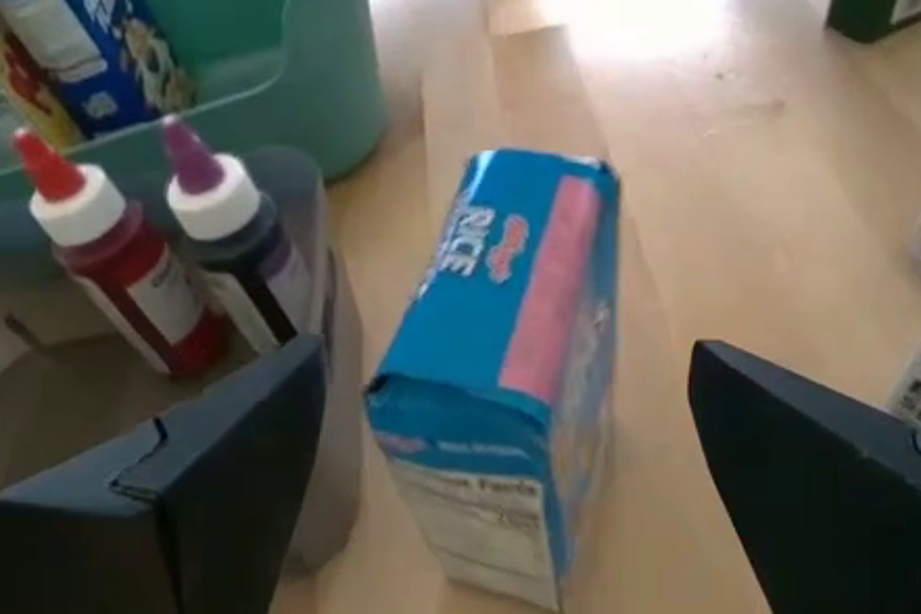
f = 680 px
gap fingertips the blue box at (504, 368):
0.6 inches
